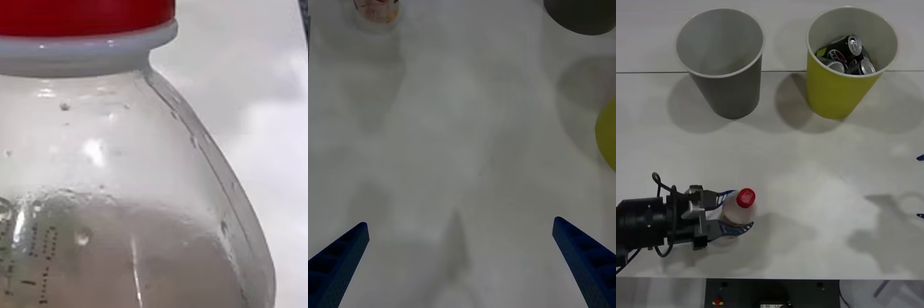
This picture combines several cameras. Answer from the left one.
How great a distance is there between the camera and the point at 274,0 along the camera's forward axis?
1.884 ft

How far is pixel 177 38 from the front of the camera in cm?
49.4

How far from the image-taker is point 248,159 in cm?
39.0

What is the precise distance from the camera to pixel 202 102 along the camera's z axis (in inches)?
16.98

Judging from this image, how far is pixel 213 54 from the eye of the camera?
482 mm

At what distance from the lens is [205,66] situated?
0.467 m

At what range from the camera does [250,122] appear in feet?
1.381

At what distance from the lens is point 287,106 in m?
0.440

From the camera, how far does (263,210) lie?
35.5 centimetres
